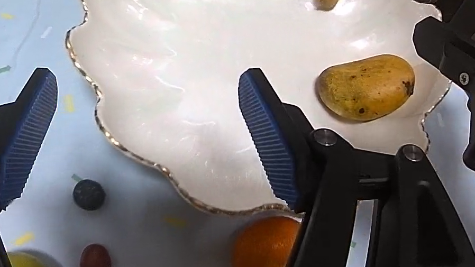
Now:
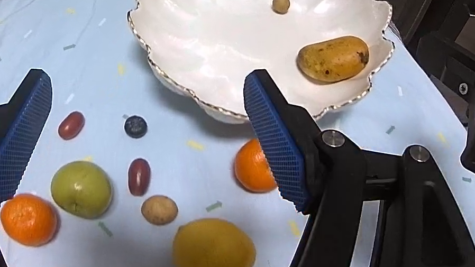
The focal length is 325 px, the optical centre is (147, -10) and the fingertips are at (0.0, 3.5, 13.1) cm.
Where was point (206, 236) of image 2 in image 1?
out of view
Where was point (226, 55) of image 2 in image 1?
[215, 84]
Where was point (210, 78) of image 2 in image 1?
[190, 126]
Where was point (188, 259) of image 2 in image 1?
out of view
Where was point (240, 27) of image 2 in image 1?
[236, 35]
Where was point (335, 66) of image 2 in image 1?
[373, 103]
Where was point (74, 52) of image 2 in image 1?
[8, 77]
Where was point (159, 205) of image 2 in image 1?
out of view
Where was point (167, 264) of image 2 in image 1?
out of view
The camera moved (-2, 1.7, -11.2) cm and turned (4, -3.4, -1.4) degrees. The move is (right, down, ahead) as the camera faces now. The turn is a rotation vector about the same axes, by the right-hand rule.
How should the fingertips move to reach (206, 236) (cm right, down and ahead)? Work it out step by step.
Match in image 1: out of view, so can't triangulate
Estimated depth: about 16.6 cm
Right of the camera: about 3.9 cm
Down from the camera: about 16.2 cm
From the fingertips = (right, down, depth) - fingertips = (3.9, 16.2, 16.6) - (0.0, 3.5, 13.1) = (3.9, 12.7, 3.5) cm
Would the fingertips close on that exact spot? no
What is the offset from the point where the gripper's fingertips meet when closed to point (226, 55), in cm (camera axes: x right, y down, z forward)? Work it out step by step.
Match in image 1: (215, 84)
Lens distortion: small
With the camera's turn undone = (215, 84) rotated by (-4, 3.4, 1.4) degrees = (235, 113)
Shift in y = 113 - 55 = 58 px
Pixels from centre = 113 - (-10) = 123 px
Depth = (focal length * move down - pixels from centre * move ahead) / shift = (325 * 1.7 - 123 * (-11.2)) / 58 = (552.5 - (-1377.6)) / 58 = 1930.1 / 58 = 33.3 cm
Right of the camera: about 8.3 cm
Down from the camera: about 7.0 cm
From the fingertips = (right, down, depth) - fingertips = (8.3, 7.0, 33.3) - (0.0, 3.5, 13.1) = (8.3, 3.5, 20.2) cm
Would the fingertips close on that exact spot? no
